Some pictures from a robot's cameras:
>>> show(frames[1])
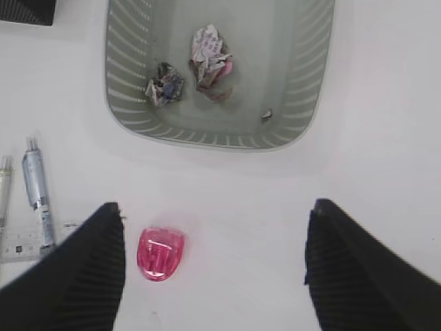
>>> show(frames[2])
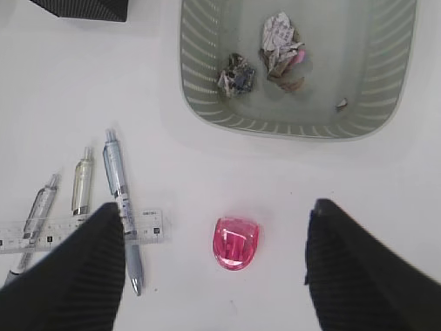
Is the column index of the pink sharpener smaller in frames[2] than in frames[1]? No.
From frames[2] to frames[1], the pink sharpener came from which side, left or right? Right.
